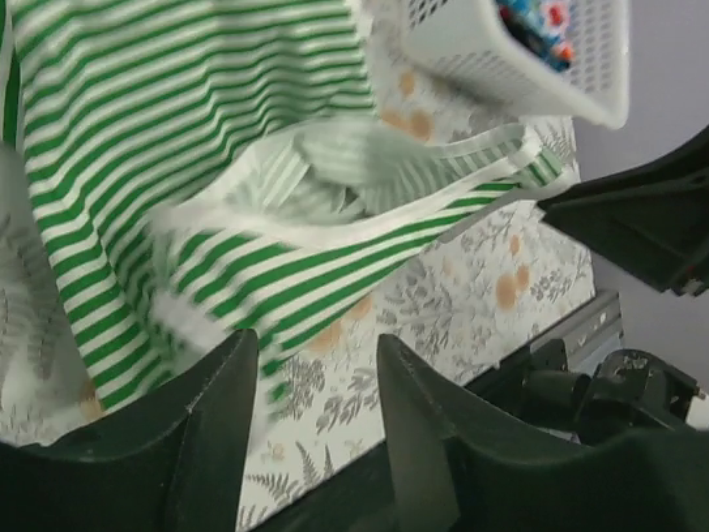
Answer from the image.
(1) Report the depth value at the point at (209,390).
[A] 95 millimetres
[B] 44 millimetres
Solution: A
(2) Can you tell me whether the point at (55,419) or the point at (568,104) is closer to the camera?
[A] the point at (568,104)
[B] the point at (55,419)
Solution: B
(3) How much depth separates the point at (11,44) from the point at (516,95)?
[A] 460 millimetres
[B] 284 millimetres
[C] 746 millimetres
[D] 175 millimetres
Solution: B
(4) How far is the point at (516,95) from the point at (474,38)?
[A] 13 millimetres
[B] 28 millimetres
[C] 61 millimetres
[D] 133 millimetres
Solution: D
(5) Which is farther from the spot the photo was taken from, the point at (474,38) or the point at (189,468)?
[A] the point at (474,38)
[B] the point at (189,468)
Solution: A
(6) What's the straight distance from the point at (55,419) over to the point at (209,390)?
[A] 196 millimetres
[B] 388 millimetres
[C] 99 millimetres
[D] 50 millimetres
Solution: A
